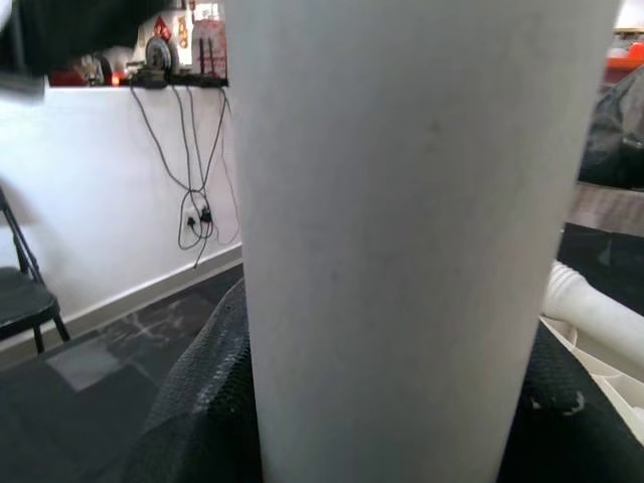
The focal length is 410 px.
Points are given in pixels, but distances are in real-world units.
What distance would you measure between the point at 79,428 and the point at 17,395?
65 mm

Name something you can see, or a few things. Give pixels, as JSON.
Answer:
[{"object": "folding chair", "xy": [25, 291]}]

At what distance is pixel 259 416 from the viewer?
0.200 feet

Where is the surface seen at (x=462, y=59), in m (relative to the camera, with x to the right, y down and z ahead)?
(0.014, -0.018, 0.042)

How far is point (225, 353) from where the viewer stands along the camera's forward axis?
2.47 inches

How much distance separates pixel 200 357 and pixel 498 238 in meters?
0.047

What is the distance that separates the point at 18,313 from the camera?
906 mm

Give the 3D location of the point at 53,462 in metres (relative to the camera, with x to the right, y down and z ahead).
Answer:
(-0.167, 0.138, 0.249)

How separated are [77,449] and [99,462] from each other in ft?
0.064

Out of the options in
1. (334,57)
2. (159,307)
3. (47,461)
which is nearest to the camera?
(334,57)

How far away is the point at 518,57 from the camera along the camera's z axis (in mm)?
42

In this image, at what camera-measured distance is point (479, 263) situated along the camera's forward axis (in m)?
0.051

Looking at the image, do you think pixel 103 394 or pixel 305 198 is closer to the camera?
pixel 305 198

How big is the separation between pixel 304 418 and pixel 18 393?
34.3 cm

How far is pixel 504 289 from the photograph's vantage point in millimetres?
54

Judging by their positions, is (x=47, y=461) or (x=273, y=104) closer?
(x=273, y=104)

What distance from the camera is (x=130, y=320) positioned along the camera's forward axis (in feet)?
1.271

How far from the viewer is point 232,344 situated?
2.52 inches
